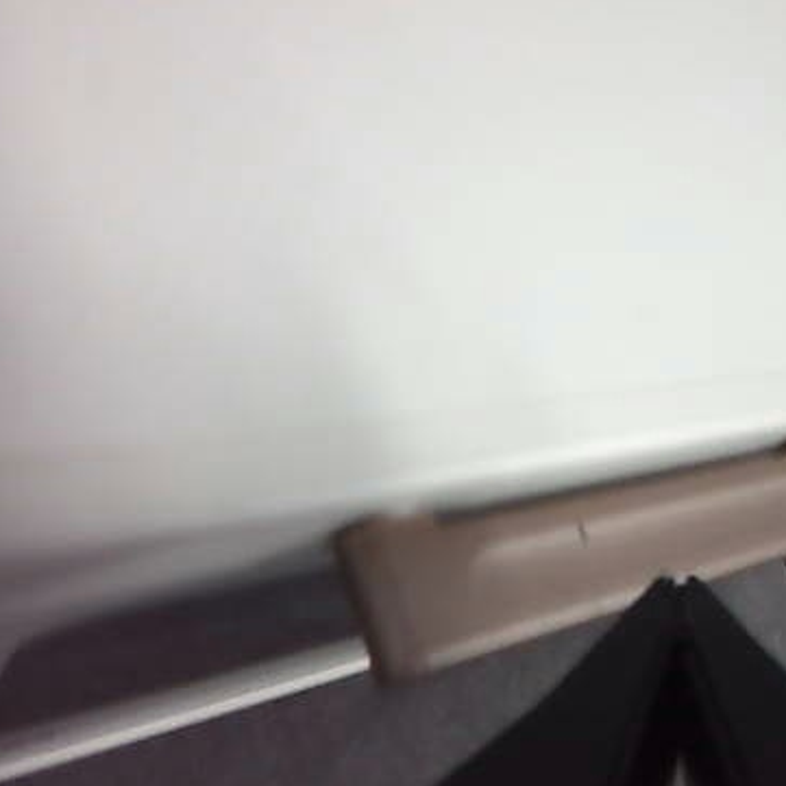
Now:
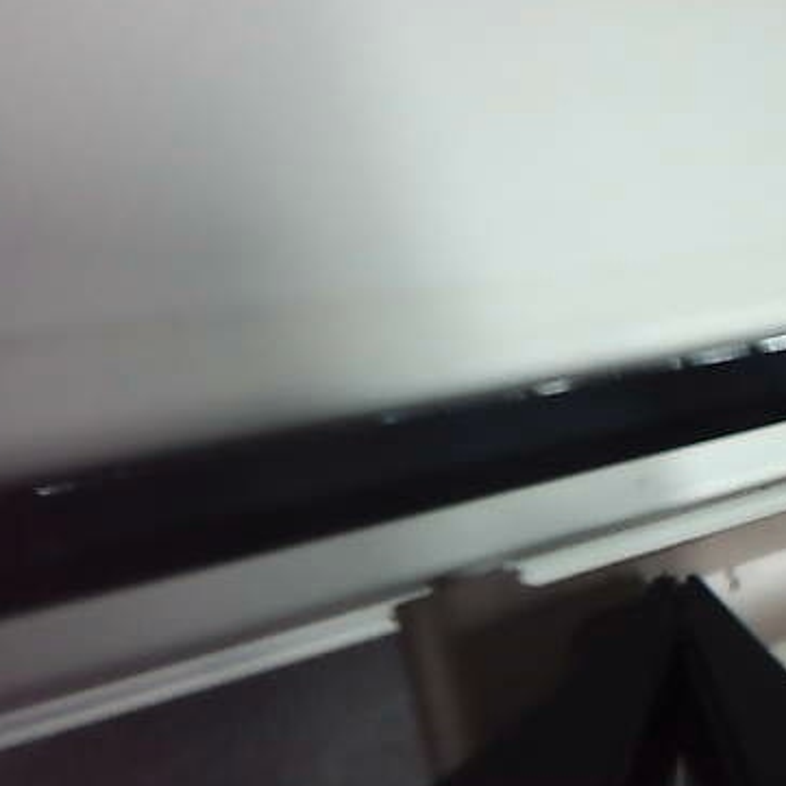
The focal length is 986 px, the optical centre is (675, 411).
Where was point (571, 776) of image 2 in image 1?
on the gripper
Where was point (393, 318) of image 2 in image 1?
[360, 433]
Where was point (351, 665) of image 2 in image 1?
[158, 754]
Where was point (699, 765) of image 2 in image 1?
on the gripper
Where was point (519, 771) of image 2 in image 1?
on the gripper
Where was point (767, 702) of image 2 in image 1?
on the gripper
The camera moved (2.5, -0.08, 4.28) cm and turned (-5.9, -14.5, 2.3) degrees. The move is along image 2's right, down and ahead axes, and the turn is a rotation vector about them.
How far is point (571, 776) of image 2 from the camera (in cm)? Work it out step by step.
Same point in image 1: it moves with the camera, so can't triangulate
Depth by eye ≈ 8.2 cm
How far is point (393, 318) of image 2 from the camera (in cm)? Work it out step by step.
Same point in image 1: (360, 433)
Lens distortion: small
With the camera's turn undone = (360, 433) rotated by (5.9, 14.5, -2.3) degrees = (618, 339)
Parallax in x = 618 − 393 = 225 px
Pixels from centre = 618 − 675 = -57 px
Depth = (focal length × move right − pixels from centre × move ahead) ÷ parallax = (986 × 2.5 − (-57) × 4.28) ÷ 225 = (2465 − (-243.96)) ÷ 225 = 2708.96 ÷ 225 = 12.0 cm
